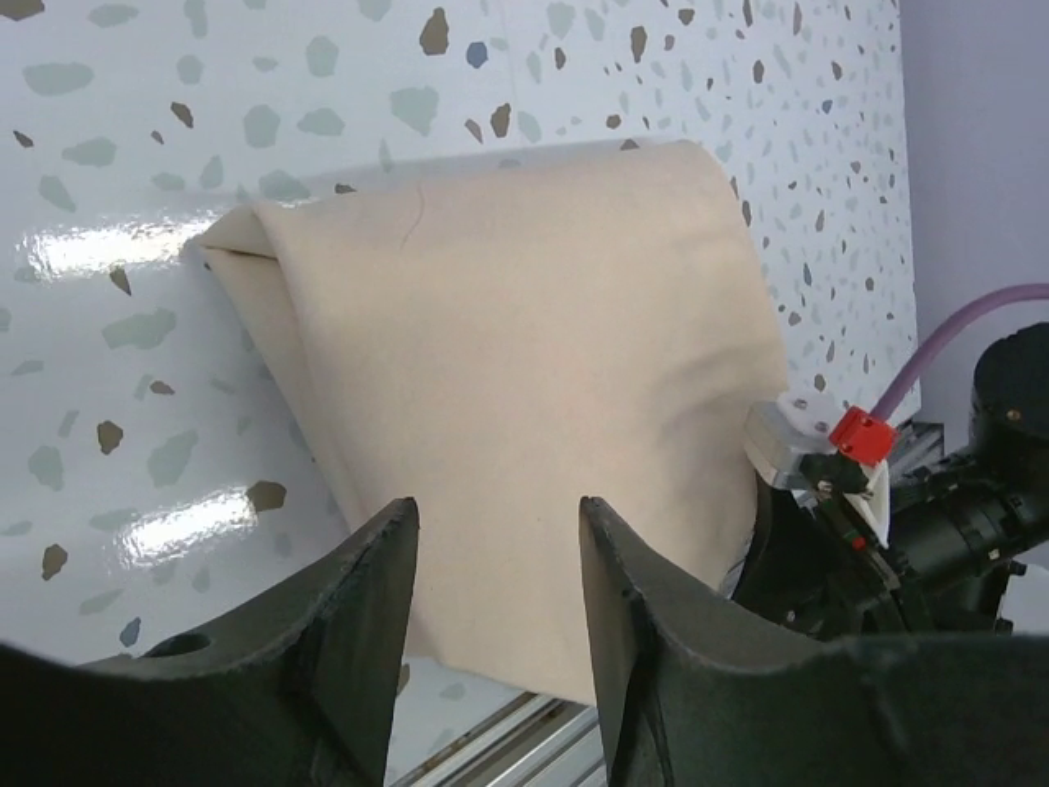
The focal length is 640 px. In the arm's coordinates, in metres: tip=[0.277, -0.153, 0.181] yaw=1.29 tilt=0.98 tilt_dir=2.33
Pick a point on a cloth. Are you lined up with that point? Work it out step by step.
Cloth: pixel (504, 345)
Spot straight below the gripper: (340, 458)
Error right in the image ≈ 0.065 m
Error up in the image ≈ 0.042 m
Image right, in the arm's axes = (cos(yaw), sin(yaw)) = (cos(1.29), sin(1.29)) = (0.277, 0.961)
Image up, in the arm's axes = (-sin(yaw), cos(yaw)) = (-0.961, 0.277)
Move = error right × image right + error up × image up = 0.065 × (0.277, 0.961) + 0.042 × (-0.961, 0.277) = (-0.022, 0.074) m
Target = tip + move = (0.277, -0.153) + (-0.022, 0.074) = (0.255, -0.079) m
Distance to move = √((-0.022)² + 0.074²) = 0.077 m
Lined up (within 0.02 m)? 0.077 ≥ 0.02, so no
